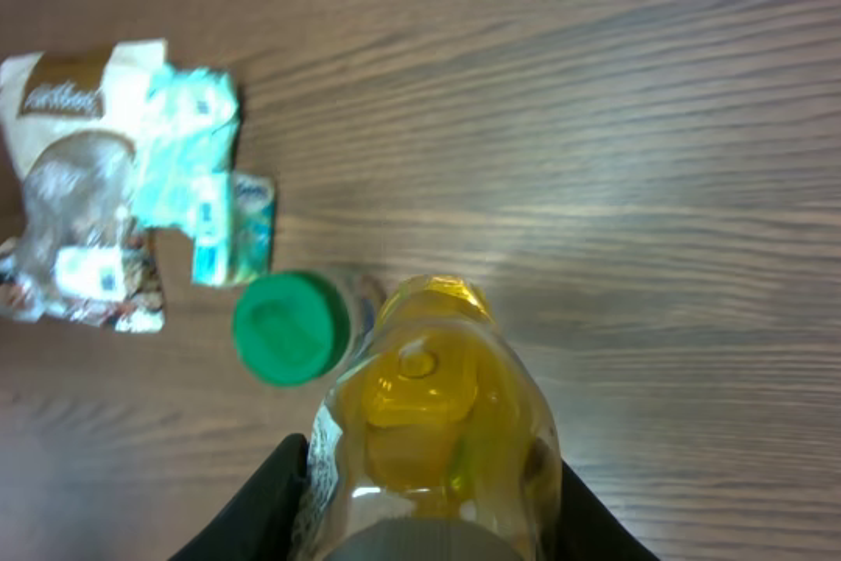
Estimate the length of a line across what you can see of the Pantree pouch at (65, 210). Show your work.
True size: about 20.7 cm
Endpoints: (65, 316), (66, 56)
Size in pixels = sqrt((66 - 65)^2 + (316 - 56)^2) = 260 px
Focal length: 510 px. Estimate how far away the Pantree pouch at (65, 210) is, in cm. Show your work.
Distance = focal length * true size / size in pixels = 510 * 20.7 / 260 = 40.6 cm
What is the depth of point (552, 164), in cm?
32.0
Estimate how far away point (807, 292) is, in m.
0.285
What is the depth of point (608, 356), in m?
0.317
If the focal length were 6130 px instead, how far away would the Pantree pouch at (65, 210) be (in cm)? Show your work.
Distance = focal length * true size / size in pixels = 6130 * 20.7 / 260 = 488.0 cm
